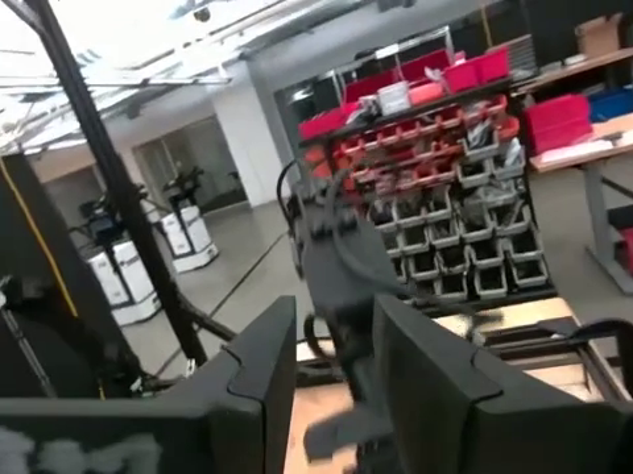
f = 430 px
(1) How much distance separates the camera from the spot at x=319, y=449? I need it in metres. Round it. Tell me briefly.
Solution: The distance from the camera to the spot at x=319, y=449 is 0.26 m.
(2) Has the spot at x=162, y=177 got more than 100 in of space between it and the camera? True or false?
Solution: True
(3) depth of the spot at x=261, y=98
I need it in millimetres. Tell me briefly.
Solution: The distance from the camera to the spot at x=261, y=98 is 5689 mm.
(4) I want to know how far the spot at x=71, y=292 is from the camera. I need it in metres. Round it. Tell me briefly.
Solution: The distance between the lens and the spot at x=71, y=292 is 2.45 m.
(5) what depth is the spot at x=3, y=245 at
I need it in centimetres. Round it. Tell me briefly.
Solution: The distance from the camera to the spot at x=3, y=245 is 215 cm.
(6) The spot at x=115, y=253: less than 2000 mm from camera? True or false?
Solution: False
